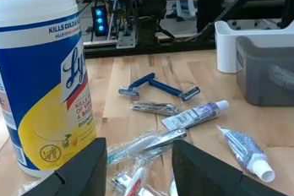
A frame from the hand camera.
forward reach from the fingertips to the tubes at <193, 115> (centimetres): 20
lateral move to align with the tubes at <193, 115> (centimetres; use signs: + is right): +8
